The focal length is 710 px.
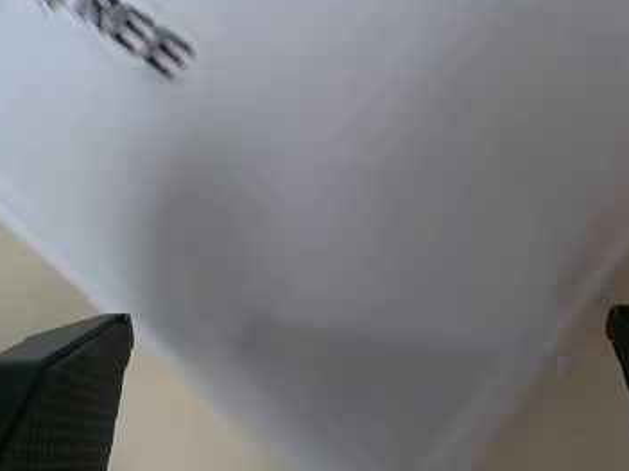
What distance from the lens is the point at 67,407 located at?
77 mm

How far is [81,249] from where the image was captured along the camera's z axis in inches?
4.47

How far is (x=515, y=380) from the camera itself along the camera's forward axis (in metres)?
0.095

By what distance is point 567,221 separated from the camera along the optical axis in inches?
3.79

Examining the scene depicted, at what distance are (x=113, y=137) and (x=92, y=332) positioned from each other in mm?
40

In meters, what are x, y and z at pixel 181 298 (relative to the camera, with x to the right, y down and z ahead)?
(-0.020, 0.010, 0.109)

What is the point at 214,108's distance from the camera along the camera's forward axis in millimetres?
112

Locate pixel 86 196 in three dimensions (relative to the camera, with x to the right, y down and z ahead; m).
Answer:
(-0.037, -0.006, 0.117)

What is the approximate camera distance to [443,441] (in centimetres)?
9.7

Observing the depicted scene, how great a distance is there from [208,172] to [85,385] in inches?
1.49

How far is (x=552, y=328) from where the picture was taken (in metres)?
0.095

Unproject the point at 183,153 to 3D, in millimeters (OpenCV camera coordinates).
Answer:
(-20, -13, 109)

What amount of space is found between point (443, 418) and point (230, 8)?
0.072m

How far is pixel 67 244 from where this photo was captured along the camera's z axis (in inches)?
4.60

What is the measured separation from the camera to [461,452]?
0.313ft
